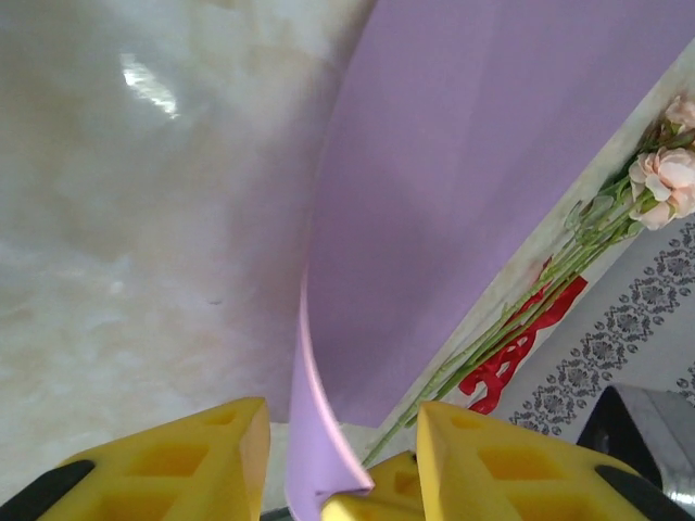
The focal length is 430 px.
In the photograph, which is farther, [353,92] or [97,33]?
[353,92]

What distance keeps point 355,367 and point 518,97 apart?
7.68 inches

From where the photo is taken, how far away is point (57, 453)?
16.8 centimetres

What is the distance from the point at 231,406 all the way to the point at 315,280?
0.406ft

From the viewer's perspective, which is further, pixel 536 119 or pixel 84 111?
pixel 536 119

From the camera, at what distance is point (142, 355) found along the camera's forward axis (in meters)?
0.166

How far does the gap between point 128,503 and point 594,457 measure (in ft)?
0.234

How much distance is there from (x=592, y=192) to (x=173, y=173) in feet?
1.297

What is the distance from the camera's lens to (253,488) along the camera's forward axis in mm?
82

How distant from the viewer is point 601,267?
0.646 metres

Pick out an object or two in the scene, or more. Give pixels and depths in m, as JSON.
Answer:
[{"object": "paper", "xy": [326, 456], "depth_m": 0.148}, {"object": "red ribbon", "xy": [510, 358], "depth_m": 0.501}]

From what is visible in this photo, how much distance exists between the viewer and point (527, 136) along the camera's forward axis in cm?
25.3

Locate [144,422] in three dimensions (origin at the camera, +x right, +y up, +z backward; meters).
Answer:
(-0.088, -0.071, -0.190)

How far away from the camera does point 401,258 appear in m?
0.247

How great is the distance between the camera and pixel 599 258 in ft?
1.979

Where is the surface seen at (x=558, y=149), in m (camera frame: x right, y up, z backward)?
(0.150, 0.079, -0.292)

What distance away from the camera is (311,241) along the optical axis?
0.188 meters

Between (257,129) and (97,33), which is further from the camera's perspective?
(257,129)
